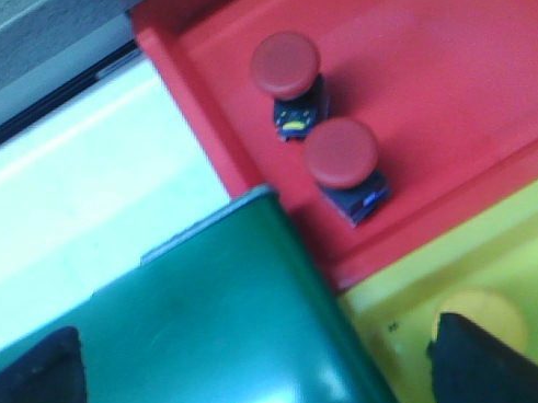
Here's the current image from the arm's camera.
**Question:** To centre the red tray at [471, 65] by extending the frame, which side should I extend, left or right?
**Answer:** right

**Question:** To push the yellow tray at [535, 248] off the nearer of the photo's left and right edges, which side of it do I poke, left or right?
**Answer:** left

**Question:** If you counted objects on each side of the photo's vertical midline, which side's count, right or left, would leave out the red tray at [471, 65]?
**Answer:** left

